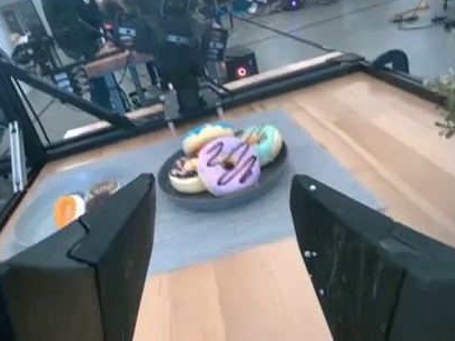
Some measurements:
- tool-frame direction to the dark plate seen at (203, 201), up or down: Down.
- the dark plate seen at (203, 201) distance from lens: 46.0 cm.
